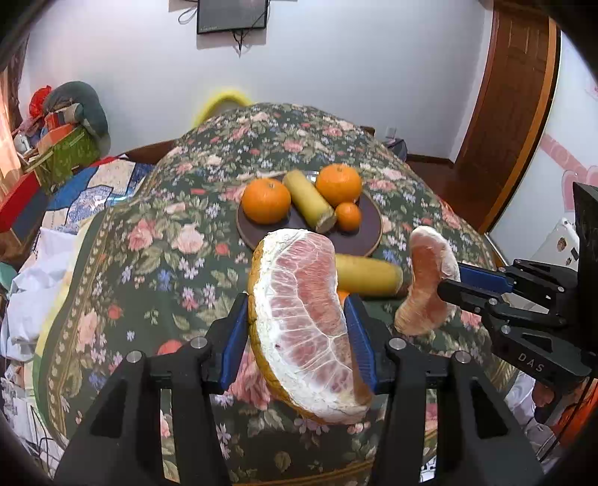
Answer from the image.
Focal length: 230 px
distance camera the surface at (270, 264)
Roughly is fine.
Close to 12 centimeters.
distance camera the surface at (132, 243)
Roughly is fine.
Close to 24 centimeters.
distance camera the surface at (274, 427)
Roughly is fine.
Close to 13 centimeters.
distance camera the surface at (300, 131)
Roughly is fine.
Close to 54 centimeters.
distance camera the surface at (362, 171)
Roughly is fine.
Close to 45 centimeters.
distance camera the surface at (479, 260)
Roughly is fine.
Close to 31 centimeters.
